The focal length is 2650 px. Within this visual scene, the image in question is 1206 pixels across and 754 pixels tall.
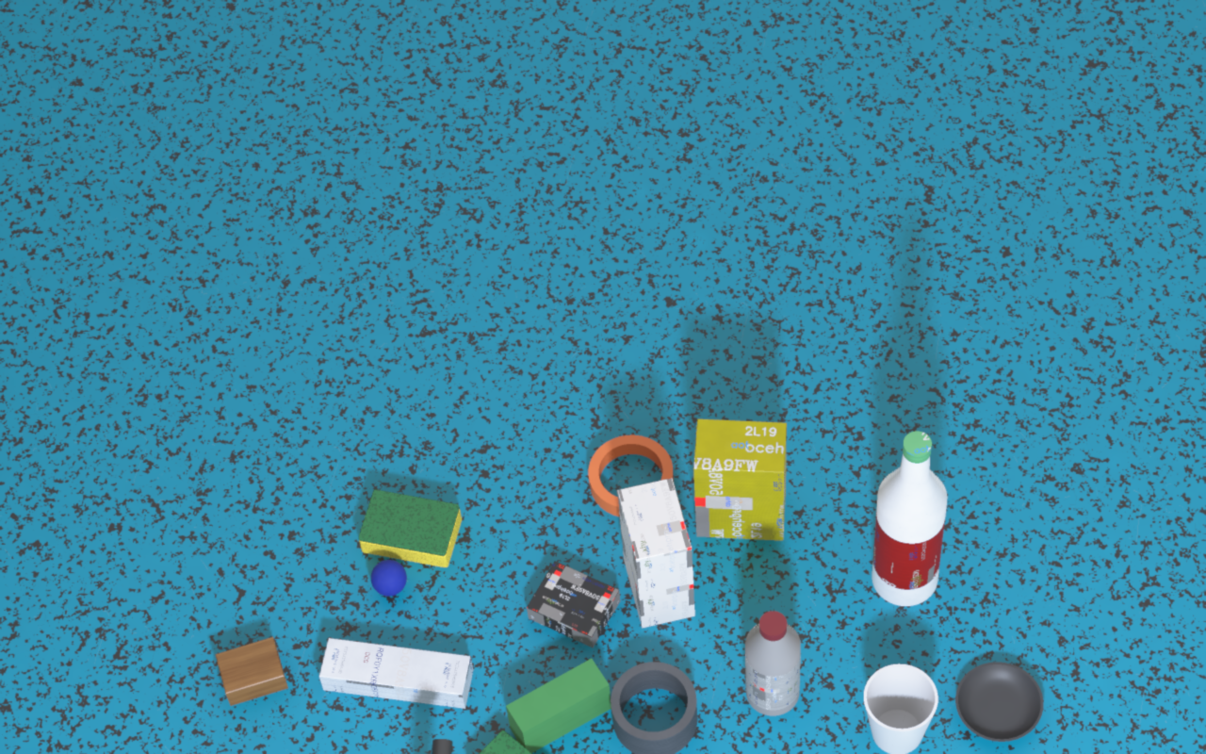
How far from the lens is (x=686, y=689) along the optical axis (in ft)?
9.675

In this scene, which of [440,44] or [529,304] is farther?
[440,44]

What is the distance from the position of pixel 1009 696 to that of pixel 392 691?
69.5cm

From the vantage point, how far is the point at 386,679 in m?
2.987

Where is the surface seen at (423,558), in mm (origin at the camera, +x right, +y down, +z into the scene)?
(-210, 212, 3092)

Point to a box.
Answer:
(740,479)

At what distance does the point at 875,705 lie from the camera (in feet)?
9.651

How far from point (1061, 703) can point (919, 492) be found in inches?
12.43

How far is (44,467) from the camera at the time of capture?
3.204 m

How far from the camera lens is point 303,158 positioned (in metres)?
3.435

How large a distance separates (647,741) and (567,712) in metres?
0.095

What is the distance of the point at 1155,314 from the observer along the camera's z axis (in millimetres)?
3239

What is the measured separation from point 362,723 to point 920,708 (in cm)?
62.9

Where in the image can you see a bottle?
(773, 665)

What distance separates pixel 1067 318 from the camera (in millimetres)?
3243

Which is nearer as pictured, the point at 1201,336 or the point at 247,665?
the point at 247,665

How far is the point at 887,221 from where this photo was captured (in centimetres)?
333.4

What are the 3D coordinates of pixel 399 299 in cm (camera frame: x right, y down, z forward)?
(-25.5, -9.7, 330.9)

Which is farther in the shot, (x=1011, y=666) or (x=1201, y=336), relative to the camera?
(x=1201, y=336)
